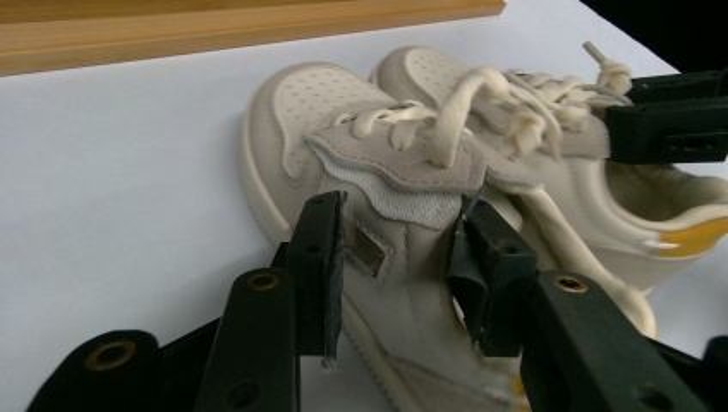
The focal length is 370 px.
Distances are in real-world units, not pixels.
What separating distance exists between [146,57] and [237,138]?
0.06 metres

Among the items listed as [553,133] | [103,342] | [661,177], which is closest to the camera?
[103,342]

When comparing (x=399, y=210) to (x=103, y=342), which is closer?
(x=103, y=342)

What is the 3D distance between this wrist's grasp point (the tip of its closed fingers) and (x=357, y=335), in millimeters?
39

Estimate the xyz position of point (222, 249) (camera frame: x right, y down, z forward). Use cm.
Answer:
(-5.3, 1.6, 13.9)

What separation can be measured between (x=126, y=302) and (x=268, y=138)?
71 millimetres

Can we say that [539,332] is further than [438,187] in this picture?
No

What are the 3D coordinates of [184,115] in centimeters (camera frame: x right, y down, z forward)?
(-8.1, -4.1, 16.8)

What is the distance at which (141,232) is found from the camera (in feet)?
0.44

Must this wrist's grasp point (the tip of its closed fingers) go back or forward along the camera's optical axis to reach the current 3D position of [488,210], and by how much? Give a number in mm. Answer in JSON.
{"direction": "back", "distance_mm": 19}

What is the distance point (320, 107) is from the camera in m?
0.13

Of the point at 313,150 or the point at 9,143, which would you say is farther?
the point at 9,143

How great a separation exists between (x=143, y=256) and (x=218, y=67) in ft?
0.36

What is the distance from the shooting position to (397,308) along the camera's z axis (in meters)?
0.10

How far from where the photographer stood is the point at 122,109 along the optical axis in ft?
0.53

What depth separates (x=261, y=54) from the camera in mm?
209

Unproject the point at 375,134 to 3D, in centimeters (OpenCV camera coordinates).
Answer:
(0.3, -1.9, 10.1)

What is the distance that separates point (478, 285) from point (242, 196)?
0.11 meters

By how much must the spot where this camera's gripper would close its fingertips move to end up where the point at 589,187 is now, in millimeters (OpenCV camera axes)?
(66, -8, 13)

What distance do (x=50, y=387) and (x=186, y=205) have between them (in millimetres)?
100

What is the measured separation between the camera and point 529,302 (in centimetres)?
7.3

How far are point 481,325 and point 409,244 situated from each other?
24mm

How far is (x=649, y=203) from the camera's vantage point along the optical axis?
0.501 ft

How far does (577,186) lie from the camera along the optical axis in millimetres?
128

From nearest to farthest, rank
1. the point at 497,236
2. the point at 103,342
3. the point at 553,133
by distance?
the point at 103,342 < the point at 497,236 < the point at 553,133

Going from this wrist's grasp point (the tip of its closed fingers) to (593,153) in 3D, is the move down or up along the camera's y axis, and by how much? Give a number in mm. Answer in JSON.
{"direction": "up", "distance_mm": 21}

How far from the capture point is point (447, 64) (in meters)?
0.20
